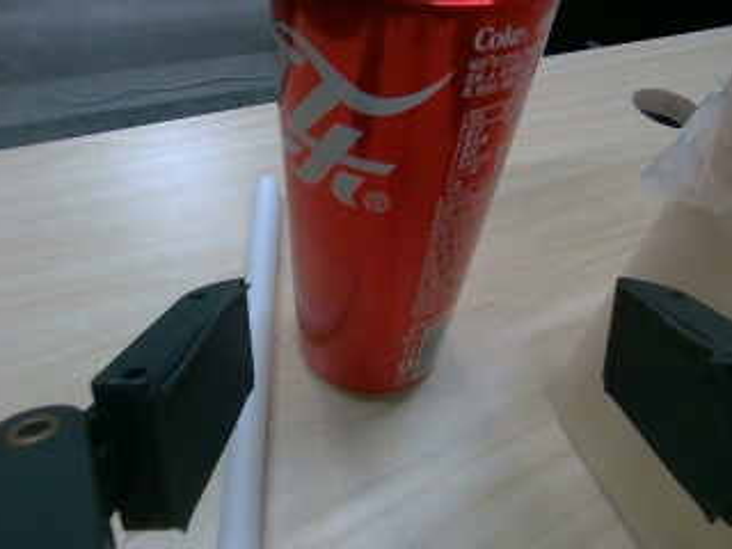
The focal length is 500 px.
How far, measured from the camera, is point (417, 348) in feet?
0.53

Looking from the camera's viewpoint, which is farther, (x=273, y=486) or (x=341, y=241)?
(x=273, y=486)

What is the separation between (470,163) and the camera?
4.12 inches

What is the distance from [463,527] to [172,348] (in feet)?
0.41

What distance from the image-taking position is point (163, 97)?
138.8 cm

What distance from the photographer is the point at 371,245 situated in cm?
12.2

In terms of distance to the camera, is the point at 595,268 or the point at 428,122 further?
the point at 595,268

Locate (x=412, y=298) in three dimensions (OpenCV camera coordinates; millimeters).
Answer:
(13, 7, 138)

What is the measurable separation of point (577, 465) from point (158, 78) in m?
1.56

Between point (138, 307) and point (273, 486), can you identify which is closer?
point (273, 486)

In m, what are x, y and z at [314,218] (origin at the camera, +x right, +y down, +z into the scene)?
(-0.013, -0.014, 0.124)

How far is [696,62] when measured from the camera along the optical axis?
14.91 inches

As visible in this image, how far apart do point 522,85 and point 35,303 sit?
197 millimetres

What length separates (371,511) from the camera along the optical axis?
0.16 m

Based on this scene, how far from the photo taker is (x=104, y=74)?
4.704ft

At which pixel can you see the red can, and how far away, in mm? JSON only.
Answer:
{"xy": [401, 181], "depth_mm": 106}

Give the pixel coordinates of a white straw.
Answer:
(255, 344)

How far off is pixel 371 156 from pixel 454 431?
0.375 feet

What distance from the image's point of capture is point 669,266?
0.12 m
